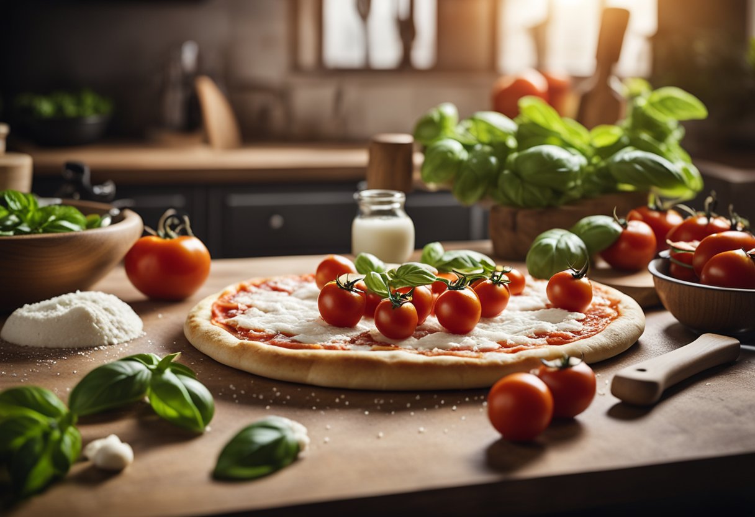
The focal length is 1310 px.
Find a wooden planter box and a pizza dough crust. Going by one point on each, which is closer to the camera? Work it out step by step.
Wooden planter box: pixel (540, 220), depth ≈ 117.6 cm
Pizza dough crust: pixel (402, 361), depth ≈ 82.4 cm
Comparison: 82.4 < 117.6
Closer to the camera: pizza dough crust
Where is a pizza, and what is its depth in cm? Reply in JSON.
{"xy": [415, 361], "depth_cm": 82.4}
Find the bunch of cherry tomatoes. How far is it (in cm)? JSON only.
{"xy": [413, 300], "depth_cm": 88.7}
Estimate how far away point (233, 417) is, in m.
0.786
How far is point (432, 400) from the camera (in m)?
0.814
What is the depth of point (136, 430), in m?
0.767
